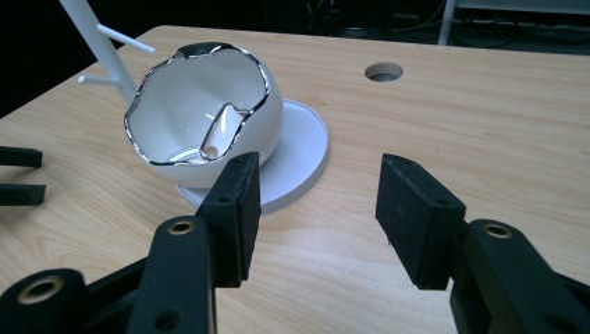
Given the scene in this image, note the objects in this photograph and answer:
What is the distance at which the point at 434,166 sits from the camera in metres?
0.28

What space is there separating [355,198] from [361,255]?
5.5 cm

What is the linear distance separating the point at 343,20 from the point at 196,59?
1786 mm

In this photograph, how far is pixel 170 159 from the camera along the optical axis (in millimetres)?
291

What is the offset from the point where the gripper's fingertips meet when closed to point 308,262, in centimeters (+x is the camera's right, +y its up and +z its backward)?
(0.2, -6.8, -12.4)

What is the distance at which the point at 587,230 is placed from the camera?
0.720 ft

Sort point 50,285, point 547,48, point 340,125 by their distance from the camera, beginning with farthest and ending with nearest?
1. point 547,48
2. point 340,125
3. point 50,285

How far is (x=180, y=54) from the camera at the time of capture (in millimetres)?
273

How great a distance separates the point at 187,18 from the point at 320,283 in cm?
136.3

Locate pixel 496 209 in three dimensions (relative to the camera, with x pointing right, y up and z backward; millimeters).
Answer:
(162, -34, -242)

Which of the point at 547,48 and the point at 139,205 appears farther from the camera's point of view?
the point at 547,48

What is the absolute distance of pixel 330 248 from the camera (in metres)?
0.24

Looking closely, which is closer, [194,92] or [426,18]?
[194,92]

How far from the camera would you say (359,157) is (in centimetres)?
30.3

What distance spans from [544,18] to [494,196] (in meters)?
1.98

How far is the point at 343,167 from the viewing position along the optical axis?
0.30 metres

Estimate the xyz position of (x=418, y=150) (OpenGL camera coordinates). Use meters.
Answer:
(0.122, 0.015, -0.297)

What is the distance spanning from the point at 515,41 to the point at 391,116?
1.77 metres

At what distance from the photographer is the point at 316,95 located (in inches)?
15.39

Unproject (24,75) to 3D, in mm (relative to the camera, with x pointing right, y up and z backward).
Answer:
(-732, 246, -814)

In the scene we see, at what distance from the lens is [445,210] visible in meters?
0.07

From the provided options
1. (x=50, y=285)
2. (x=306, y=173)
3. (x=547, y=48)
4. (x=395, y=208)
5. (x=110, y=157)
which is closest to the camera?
(x=50, y=285)

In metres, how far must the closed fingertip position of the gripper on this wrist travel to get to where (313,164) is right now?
0.17

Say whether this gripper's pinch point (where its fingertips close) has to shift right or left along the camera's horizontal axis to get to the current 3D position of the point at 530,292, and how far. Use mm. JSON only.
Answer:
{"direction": "right", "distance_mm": 32}

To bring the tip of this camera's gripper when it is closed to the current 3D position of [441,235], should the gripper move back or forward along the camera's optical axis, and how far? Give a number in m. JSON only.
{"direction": "back", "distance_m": 0.038}

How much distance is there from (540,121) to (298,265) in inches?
10.92

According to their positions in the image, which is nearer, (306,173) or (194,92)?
(306,173)
